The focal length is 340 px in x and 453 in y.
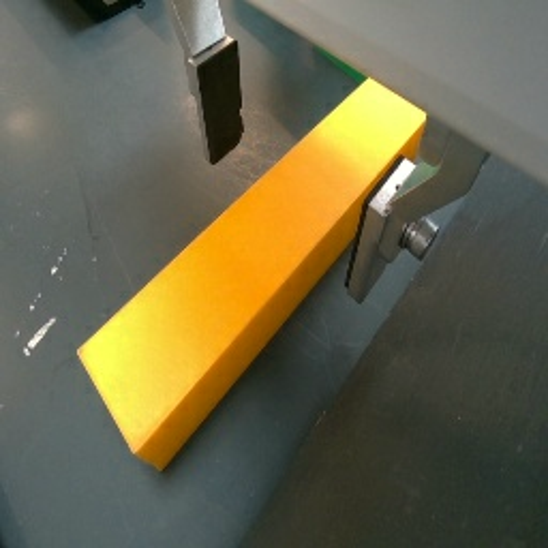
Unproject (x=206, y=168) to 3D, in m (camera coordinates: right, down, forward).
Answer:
(-0.038, -0.049, 0.207)

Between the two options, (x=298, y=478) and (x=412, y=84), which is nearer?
(x=412, y=84)

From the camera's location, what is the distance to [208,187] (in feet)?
0.661

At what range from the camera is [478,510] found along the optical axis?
8.7 centimetres

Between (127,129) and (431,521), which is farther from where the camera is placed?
(127,129)

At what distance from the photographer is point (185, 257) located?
138 mm

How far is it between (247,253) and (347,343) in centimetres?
6.4

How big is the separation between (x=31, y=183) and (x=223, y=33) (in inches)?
5.48

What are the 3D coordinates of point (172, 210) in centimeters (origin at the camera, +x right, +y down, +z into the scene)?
(-5.5, -2.7, 19.3)

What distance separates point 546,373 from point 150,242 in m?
0.175

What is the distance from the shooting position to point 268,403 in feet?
0.503

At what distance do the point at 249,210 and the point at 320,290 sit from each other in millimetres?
53

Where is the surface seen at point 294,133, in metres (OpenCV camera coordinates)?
(0.018, -0.070, 0.223)

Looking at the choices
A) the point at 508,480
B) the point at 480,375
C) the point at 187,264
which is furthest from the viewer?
the point at 187,264

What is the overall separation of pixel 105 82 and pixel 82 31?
0.177 feet

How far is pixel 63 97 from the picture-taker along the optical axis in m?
0.227

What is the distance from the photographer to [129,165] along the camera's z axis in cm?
20.5

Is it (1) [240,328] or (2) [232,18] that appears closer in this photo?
(1) [240,328]

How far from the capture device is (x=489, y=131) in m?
0.053

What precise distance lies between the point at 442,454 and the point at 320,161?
107 millimetres

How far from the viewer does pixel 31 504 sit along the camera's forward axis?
134mm

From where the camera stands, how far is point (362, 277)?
119mm

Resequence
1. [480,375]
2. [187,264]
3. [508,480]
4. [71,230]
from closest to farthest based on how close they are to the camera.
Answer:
1. [508,480]
2. [480,375]
3. [187,264]
4. [71,230]
